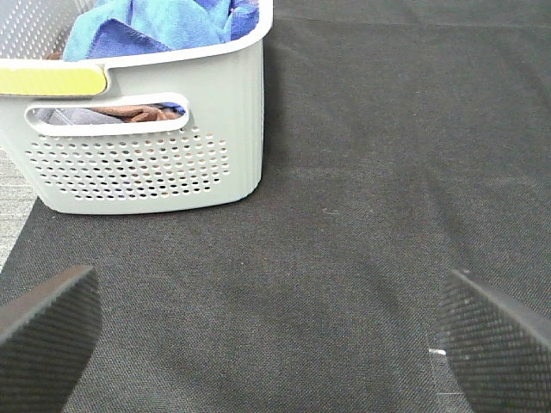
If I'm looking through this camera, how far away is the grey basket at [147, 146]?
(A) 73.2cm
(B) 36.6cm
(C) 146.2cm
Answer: (B) 36.6cm
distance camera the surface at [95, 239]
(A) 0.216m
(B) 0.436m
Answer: (B) 0.436m
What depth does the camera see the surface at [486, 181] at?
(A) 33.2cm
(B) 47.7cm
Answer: (B) 47.7cm
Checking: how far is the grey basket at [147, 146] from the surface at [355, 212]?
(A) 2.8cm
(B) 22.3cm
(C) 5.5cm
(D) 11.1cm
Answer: (B) 22.3cm
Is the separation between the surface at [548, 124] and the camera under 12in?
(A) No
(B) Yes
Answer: (A) No
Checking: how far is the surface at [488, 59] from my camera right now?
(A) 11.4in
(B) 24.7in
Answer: (B) 24.7in
